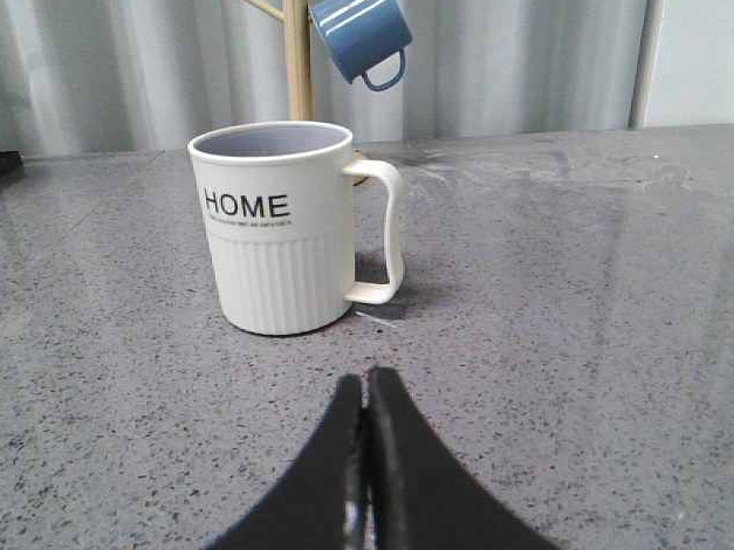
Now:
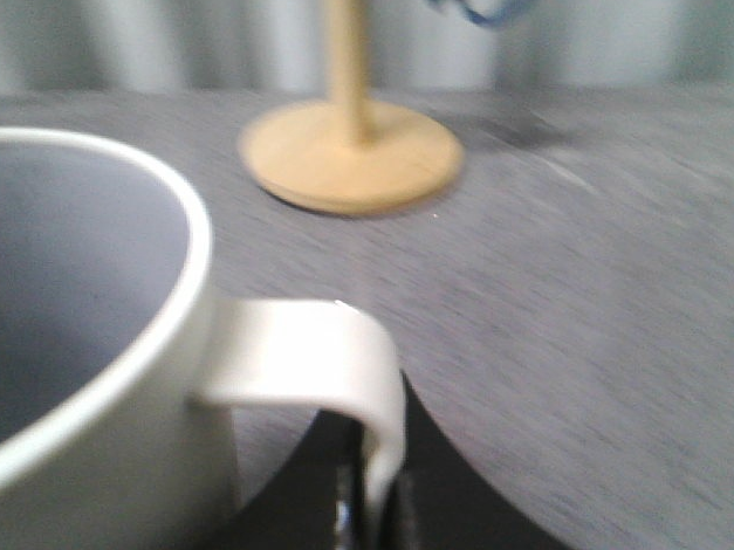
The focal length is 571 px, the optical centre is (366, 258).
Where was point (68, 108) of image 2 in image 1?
[113, 158]
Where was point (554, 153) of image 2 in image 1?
[429, 166]
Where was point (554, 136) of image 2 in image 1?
[431, 159]
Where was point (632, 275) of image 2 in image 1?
[454, 210]
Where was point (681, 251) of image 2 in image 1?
[485, 200]
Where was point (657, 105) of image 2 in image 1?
[501, 143]
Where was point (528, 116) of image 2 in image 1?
[419, 151]
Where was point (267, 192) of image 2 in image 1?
hidden
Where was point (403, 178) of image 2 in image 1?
hidden
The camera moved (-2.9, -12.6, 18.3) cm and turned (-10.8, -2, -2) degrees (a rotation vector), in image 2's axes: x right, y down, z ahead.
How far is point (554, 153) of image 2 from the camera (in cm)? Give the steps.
In image 1: (429, 166)
Lens distortion: small
Without the rotation = (429, 166) rotated by (10.8, 2, 2) degrees = (458, 53)
Shift in y = 53 - 153 = -100 px
Pixels from centre = 53 - 258 = -205 px
Depth = (focal length · move down - pixels from centre · move ahead) / shift = (571 · (-12.6) - (-205) · 18.3) / (-100) = (-7194.6 - (-3751.5)) / (-100) = -3443.1 / (-100) = 34.4 cm
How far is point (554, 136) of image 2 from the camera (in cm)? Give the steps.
In image 1: (431, 159)
Lens distortion: small
Without the rotation = (431, 159) rotated by (10.8, 2, 2) degrees = (461, 45)
Shift in x = 461 - 554 = -93 px
Pixels from centre = 461 - 366 = 95 px
Depth = (focal length · move right - pixels from centre · move ahead) / shift = (571 · (-2.9) - 95 · 18.3) / (-93) = (-1655.9 - 1738.5) / (-93) = -3394.4 / (-93) = 36.5 cm
